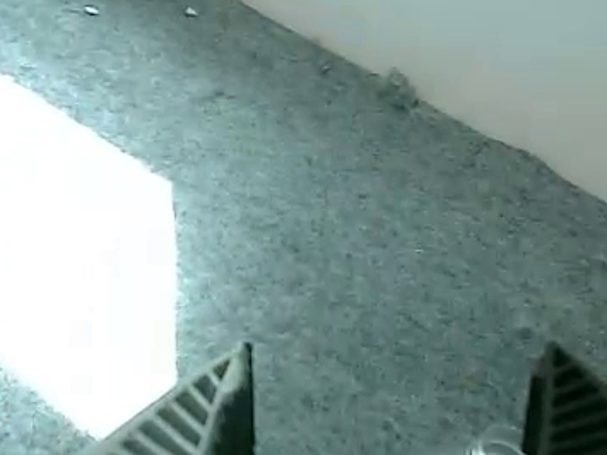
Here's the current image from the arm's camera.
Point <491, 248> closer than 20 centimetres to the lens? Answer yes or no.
no
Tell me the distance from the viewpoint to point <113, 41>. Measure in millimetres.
Around 497 millimetres.
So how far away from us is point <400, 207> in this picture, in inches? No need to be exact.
About 17 inches from the camera.
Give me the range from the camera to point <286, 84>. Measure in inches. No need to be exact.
Roughly 20 inches from the viewpoint.
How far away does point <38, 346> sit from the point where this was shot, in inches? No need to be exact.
About 12 inches.
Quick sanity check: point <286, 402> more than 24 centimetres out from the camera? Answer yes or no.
yes
